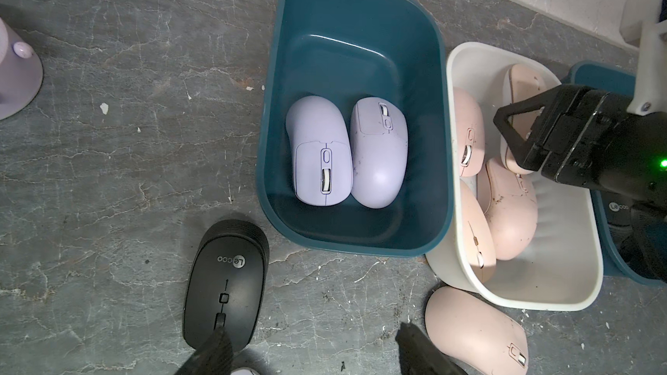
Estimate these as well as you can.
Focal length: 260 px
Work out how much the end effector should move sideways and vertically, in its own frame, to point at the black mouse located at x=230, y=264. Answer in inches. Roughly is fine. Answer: To center the black mouse located at x=230, y=264 on the tool axis, the gripper moves 3 in left and 2 in down.
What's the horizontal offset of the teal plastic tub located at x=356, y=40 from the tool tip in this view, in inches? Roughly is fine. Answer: Compared with the fingertips, the teal plastic tub located at x=356, y=40 sits off to the side by 2 in right.
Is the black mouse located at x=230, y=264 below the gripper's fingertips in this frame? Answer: No.
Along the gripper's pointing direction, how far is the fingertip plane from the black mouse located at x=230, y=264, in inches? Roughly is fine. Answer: Depth-wise, along the approach, the black mouse located at x=230, y=264 lies in front of the fingers by 4 in.
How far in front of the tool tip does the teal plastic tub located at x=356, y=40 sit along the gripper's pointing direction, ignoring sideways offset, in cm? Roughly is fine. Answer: In the pointing direction, the distance still to close between the jaws and the teal plastic tub located at x=356, y=40 is 29 cm.
